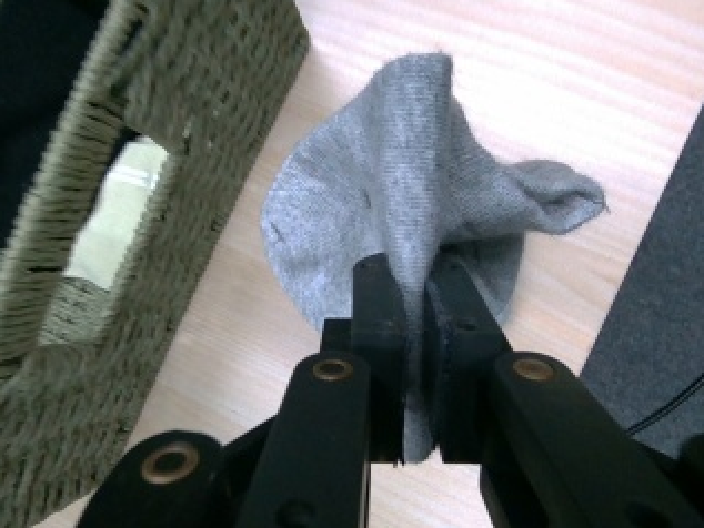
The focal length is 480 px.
Operator: At which pixel can you see the green woven basket, and how far away, in centimeters?
Robot: x=116, y=220, 23.8cm
Operator: Where in the image can you see a grey sock?
Robot: x=414, y=209
Operator: How far into the scene is the surface at x=7, y=389, counting from the camera? Tell me briefly.
Robot: The surface at x=7, y=389 sits 15.4cm from the camera.
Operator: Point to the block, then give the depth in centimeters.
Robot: I can't spot any block.
